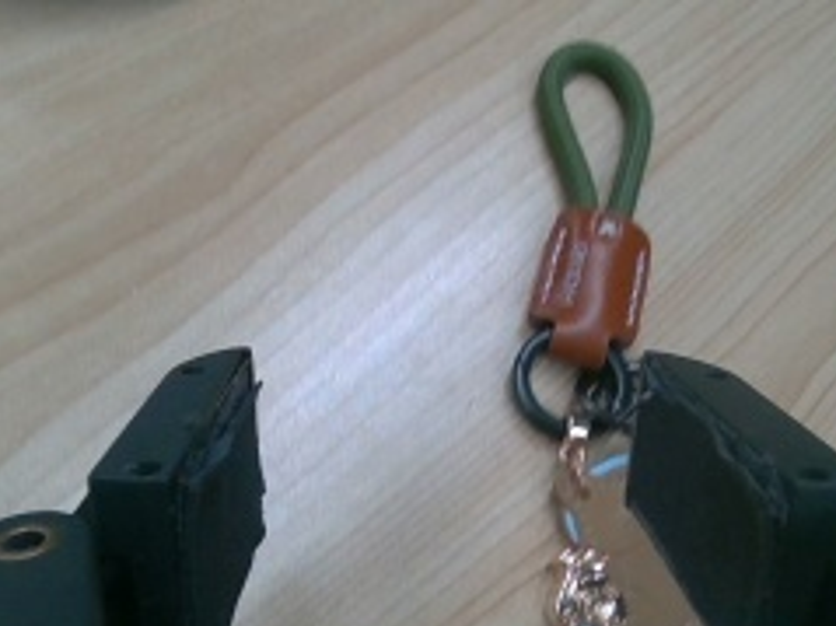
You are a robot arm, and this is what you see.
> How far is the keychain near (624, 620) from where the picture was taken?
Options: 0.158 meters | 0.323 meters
0.158 meters
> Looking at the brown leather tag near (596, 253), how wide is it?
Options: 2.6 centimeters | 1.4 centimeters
2.6 centimeters
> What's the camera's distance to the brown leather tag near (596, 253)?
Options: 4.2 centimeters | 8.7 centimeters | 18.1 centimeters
18.1 centimeters
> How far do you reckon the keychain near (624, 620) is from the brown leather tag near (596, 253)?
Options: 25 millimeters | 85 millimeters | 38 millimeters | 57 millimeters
85 millimeters
